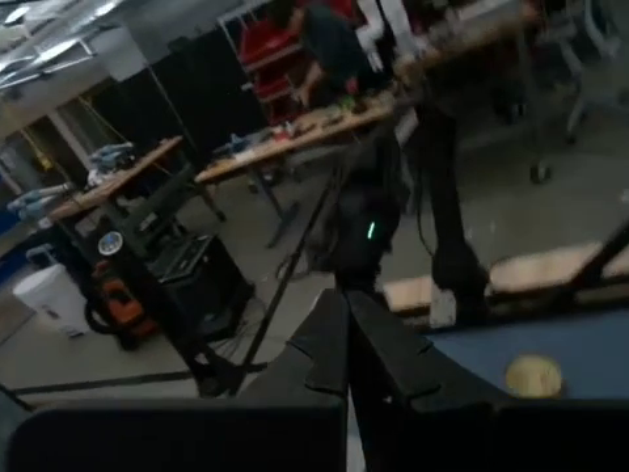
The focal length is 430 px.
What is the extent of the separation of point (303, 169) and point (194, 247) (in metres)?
2.126

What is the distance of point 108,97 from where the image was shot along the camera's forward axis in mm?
4710

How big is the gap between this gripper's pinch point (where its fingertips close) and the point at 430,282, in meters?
0.891

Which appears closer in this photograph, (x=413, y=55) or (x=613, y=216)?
(x=613, y=216)

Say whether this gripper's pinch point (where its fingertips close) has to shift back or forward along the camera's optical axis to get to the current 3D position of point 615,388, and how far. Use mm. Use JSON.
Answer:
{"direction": "forward", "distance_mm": 491}

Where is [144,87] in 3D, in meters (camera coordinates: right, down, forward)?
(-1.840, -1.612, 4.569)

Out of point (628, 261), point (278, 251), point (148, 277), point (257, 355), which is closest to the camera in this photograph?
point (628, 261)

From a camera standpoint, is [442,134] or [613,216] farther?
[613,216]

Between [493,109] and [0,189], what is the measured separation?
528.4cm

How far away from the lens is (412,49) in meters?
2.394

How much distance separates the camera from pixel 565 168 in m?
2.571

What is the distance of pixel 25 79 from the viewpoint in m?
4.868

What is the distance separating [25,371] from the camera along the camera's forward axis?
11.428ft

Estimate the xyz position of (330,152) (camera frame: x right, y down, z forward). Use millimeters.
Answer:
(174, -890, 4551)

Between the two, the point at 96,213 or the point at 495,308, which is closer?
the point at 495,308

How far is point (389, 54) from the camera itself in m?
2.490

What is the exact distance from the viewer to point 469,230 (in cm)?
246.9

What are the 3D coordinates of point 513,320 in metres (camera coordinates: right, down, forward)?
(0.364, 0.155, 0.775)

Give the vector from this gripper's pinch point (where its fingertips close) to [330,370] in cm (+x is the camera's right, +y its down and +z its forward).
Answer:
(-0.7, 0.1, -4.4)

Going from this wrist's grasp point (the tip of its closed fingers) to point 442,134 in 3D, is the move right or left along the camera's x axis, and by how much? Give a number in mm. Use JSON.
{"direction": "right", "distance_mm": 204}

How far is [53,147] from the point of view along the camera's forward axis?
4888 mm

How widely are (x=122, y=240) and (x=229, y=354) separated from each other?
3.143ft

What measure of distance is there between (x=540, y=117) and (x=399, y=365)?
2933 mm

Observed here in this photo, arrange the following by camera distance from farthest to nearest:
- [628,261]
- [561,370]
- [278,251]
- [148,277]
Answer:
[278,251] > [148,277] > [628,261] > [561,370]

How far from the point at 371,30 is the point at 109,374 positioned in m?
2.776

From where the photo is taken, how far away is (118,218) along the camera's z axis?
347.0 cm

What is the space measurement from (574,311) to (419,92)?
2001mm
